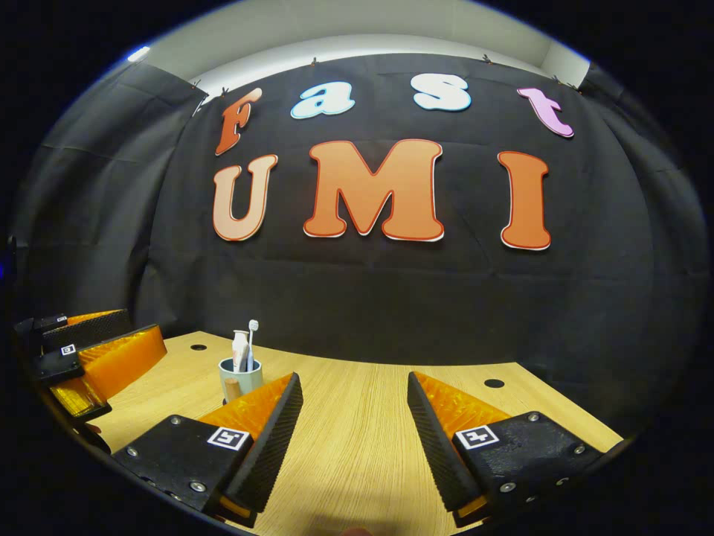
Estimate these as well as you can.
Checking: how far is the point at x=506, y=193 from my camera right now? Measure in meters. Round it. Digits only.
0.48

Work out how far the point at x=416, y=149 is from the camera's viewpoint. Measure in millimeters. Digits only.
527

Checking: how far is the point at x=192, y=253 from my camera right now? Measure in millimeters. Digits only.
721

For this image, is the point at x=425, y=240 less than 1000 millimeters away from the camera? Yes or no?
Yes.

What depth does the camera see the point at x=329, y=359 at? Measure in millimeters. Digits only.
635

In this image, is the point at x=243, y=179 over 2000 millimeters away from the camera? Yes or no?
No.

